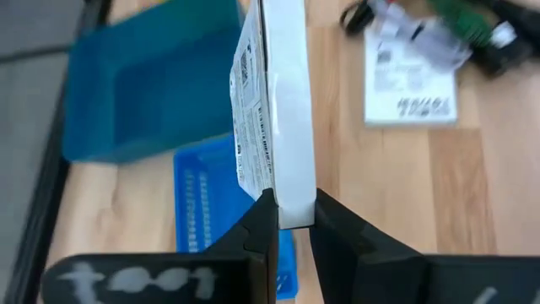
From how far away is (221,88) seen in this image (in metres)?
0.369

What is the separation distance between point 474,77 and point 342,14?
16.1 cm

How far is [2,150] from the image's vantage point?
6.065 feet

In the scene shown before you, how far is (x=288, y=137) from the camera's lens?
8.9 centimetres

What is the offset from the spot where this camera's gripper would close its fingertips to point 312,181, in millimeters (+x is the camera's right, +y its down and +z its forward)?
(3, -10, -19)

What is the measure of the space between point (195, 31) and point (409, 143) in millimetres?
328

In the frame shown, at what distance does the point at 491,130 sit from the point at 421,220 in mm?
111

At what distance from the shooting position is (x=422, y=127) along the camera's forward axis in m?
0.280

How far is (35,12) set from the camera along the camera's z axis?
7.297ft

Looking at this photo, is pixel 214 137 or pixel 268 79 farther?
pixel 214 137

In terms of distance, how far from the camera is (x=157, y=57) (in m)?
0.421

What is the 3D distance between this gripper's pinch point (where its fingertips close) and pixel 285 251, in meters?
0.172

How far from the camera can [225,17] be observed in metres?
0.386

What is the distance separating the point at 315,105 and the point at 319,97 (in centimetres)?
1.0

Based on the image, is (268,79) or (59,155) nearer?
(268,79)

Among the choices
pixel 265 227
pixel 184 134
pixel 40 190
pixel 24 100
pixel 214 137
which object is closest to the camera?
pixel 265 227

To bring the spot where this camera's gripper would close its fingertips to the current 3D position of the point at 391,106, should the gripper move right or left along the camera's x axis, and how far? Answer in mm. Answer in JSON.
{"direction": "right", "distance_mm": 113}

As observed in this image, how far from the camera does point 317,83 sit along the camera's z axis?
0.330 metres

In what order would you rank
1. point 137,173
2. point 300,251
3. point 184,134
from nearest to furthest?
point 300,251
point 184,134
point 137,173

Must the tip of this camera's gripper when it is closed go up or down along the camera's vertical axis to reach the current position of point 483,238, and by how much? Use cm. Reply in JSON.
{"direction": "down", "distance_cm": 5.6}

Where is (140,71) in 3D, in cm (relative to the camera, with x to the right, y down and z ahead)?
(-20.5, -13.0, 42.3)

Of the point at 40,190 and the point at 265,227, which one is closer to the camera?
the point at 265,227

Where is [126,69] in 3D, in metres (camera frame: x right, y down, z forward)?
(-0.231, -0.136, 0.432)

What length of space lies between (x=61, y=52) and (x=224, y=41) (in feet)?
7.361

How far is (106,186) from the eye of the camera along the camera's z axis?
38.6 centimetres

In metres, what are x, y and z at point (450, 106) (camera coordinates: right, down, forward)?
(0.174, -0.047, 0.264)

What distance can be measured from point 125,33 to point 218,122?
0.209 m
